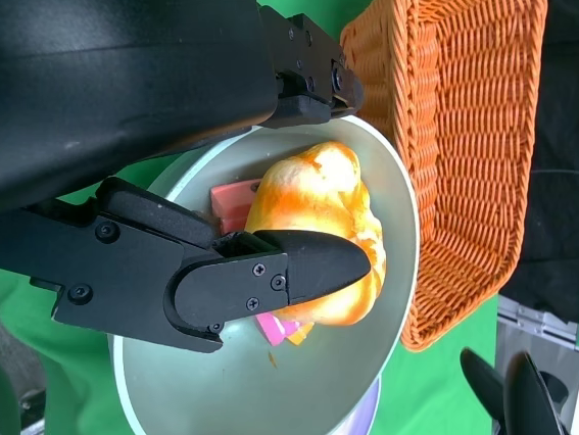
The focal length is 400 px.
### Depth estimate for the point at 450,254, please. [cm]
Its depth is about 42.3 cm.

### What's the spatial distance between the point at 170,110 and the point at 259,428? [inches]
Roughly 7.8 in in a straight line.

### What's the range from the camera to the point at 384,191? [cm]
Depth: 22.6 cm.

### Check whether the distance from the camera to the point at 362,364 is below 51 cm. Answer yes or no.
yes

